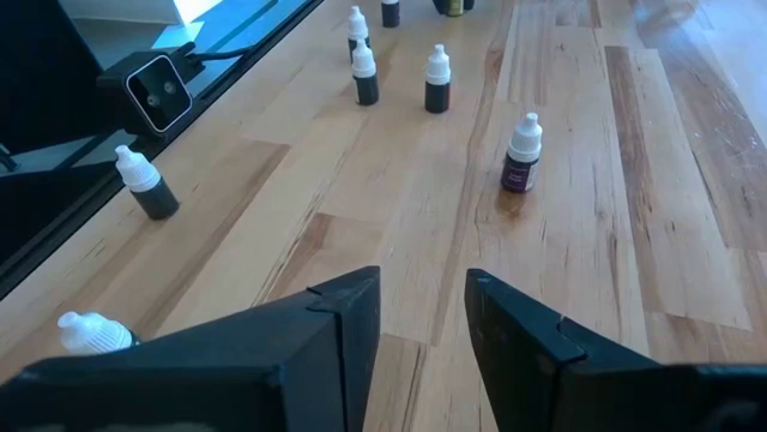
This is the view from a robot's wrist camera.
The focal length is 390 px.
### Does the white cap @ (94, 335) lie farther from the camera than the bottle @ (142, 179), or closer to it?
closer

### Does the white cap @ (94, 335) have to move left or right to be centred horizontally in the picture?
right

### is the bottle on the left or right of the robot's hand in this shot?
left

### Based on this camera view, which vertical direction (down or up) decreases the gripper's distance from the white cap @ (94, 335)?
down

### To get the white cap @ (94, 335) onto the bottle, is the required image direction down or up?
up

